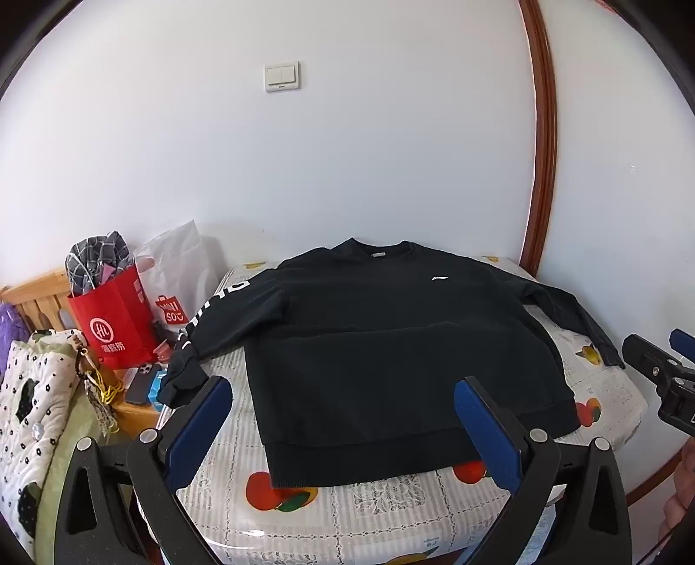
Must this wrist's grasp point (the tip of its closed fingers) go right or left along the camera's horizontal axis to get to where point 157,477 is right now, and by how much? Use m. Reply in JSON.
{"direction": "left", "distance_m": 0.049}

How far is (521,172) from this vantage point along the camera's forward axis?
26.24 inches

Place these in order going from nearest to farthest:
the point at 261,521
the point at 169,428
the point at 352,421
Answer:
1. the point at 169,428
2. the point at 261,521
3. the point at 352,421

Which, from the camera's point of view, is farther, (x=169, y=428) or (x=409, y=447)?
(x=409, y=447)

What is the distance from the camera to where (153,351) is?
613 millimetres

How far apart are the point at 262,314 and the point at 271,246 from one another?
12.31 inches

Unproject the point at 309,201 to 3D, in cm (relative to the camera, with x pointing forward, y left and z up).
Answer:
(67.5, 9.4, 27.0)

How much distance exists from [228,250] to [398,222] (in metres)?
0.500

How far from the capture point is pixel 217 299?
0.573 m

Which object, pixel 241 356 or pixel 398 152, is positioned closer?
pixel 241 356

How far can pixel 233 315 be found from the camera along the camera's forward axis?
0.507 meters

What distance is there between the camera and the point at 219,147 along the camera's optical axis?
0.560 m

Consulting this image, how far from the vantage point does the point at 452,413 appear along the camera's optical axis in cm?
31.2

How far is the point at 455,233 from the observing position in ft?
2.504

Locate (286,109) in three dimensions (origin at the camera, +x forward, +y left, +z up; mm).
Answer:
(533, 148, 487)

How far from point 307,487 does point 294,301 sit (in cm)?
35.8

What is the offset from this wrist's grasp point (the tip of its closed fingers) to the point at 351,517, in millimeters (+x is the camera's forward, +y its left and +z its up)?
(87, -7, -194)

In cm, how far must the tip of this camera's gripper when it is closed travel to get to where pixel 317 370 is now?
26.3

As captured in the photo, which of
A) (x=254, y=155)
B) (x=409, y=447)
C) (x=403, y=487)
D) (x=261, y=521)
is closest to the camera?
(x=261, y=521)

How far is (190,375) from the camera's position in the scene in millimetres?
361

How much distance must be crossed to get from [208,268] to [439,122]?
0.766 meters

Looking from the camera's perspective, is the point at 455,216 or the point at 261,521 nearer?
the point at 261,521

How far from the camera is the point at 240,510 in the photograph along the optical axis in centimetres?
21.4

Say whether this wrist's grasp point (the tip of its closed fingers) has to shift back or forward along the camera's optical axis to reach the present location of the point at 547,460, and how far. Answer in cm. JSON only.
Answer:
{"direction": "back", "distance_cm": 8.1}

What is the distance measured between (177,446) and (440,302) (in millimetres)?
530

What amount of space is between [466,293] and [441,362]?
9.17 inches

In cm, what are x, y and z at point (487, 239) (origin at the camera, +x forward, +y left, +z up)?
(78.3, -47.5, 21.2)
